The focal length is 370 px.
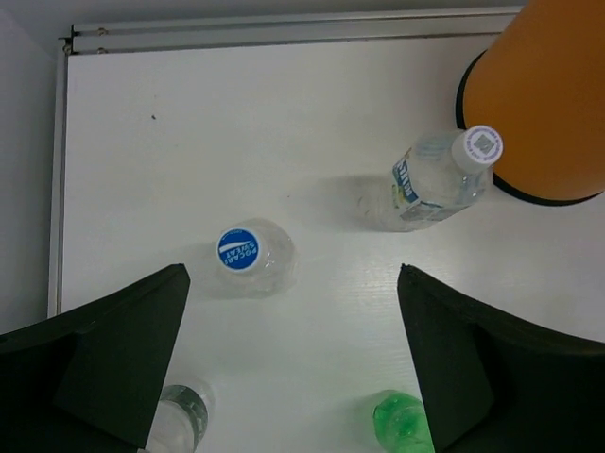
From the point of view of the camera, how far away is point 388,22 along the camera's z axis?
1.643 ft

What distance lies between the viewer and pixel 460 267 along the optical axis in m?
0.437

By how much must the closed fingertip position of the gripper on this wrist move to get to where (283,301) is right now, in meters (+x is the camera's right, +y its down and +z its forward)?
(-0.019, 0.066, 0.272)

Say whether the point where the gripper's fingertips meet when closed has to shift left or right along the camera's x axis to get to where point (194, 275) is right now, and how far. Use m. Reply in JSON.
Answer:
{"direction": "left", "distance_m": 0.121}

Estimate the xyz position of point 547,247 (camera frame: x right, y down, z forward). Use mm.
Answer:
(294, 25, 446)

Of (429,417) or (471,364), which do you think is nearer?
(471,364)

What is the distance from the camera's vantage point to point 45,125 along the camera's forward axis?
20.60 inches

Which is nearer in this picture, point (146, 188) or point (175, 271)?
point (175, 271)

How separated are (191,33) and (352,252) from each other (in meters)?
0.363

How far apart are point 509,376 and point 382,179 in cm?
39.8

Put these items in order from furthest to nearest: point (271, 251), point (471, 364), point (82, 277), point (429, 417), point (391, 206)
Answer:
point (82, 277), point (391, 206), point (271, 251), point (429, 417), point (471, 364)

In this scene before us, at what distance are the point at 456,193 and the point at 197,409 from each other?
28.6cm

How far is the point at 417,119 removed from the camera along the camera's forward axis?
0.469m

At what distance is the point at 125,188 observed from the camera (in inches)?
17.20

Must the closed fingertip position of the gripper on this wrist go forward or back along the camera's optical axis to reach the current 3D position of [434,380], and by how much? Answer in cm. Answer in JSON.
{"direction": "back", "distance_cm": 4.2}

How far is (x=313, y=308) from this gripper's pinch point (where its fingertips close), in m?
0.282

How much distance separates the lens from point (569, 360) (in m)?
0.052

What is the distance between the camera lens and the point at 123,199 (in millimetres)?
434

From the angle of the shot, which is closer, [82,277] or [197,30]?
[82,277]

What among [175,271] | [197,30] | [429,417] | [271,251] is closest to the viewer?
[429,417]

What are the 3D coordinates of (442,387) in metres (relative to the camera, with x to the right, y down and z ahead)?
(0.038, 0.044, 0.101)

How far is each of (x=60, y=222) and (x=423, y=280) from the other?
44.8cm

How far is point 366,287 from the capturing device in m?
0.428

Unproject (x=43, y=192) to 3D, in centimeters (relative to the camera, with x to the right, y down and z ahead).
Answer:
(-36.2, -4.7, 50.7)

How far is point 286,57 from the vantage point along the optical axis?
0.477 meters

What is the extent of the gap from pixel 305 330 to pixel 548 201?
0.336m

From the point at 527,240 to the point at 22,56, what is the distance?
2.338 ft
